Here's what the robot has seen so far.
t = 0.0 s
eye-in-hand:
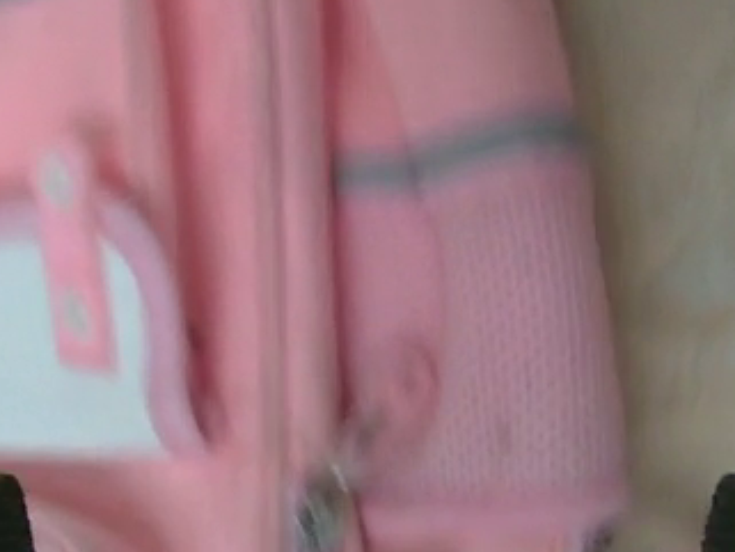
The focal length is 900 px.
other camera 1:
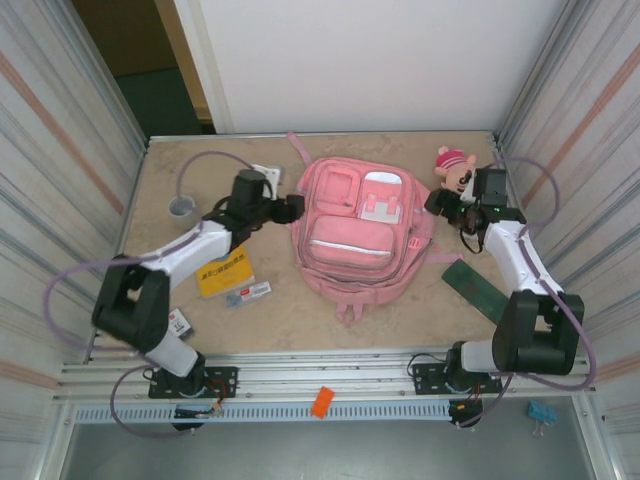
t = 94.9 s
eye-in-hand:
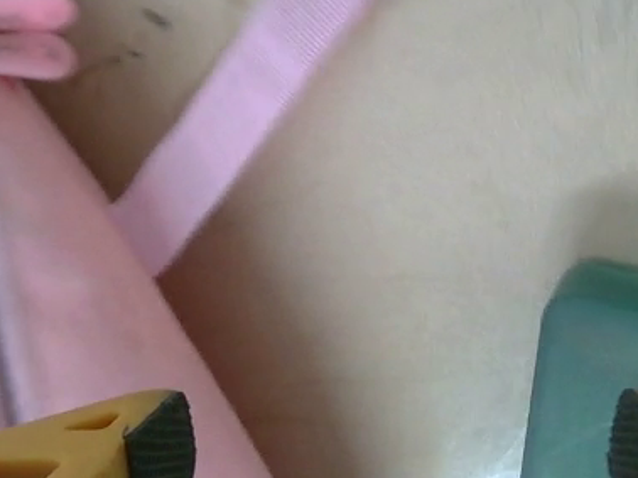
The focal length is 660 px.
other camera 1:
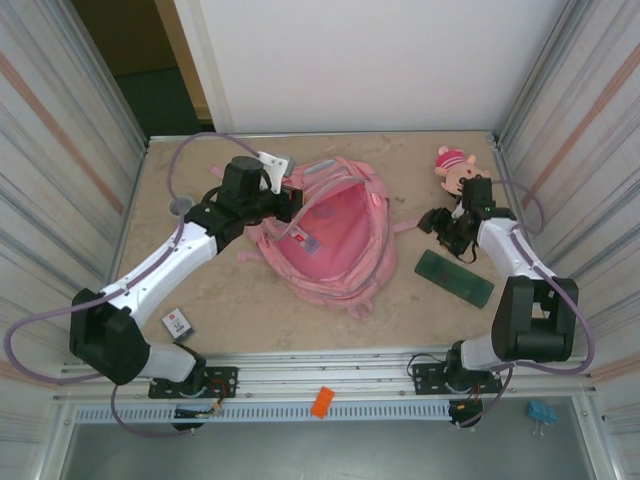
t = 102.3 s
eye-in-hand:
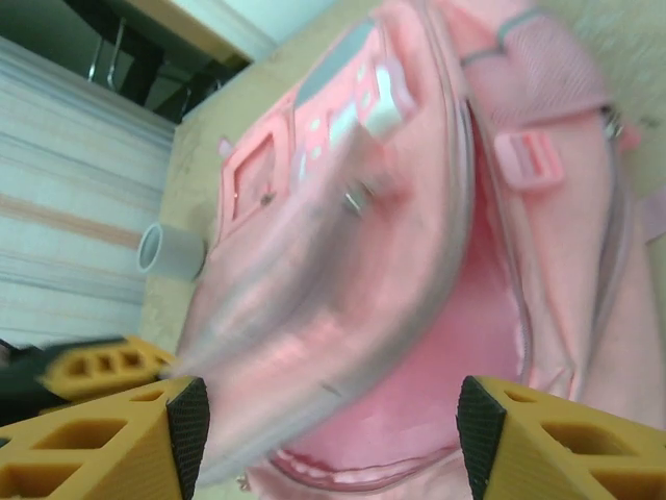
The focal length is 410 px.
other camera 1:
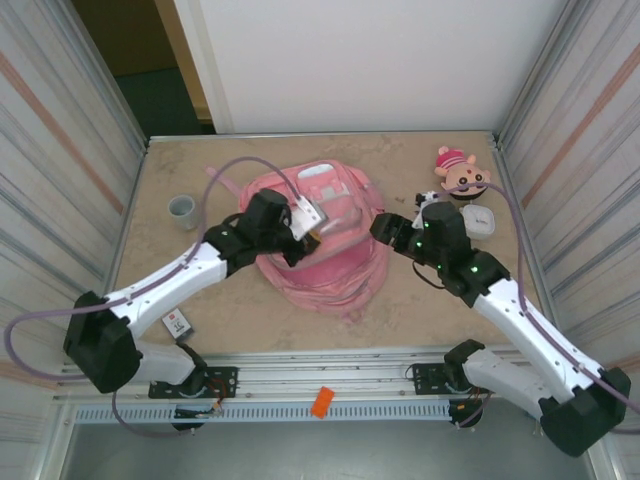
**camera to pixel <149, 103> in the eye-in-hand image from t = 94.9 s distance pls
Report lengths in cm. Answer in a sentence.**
Along the camera's viewing axis, pixel <149, 103> in the eye-in-hand image from t = 94.9 s is 23.0 centimeters out.

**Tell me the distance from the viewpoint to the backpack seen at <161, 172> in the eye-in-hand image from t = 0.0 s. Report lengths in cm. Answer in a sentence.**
Along the camera's viewing axis, the backpack seen at <161, 172> in the eye-in-hand image from t = 0.0 s is 21.9 centimeters out.

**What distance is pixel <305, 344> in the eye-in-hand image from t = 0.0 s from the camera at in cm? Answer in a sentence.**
The distance from the camera to pixel <305, 344> in the eye-in-hand image from t = 0.0 s is 21.1 centimeters.

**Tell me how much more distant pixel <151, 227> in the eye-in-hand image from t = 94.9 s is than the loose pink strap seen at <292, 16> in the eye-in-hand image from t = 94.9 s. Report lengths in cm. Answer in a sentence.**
Seen from the camera, pixel <151, 227> in the eye-in-hand image from t = 94.9 s lies further off than the loose pink strap seen at <292, 16> in the eye-in-hand image from t = 94.9 s by about 3.3 centimeters.

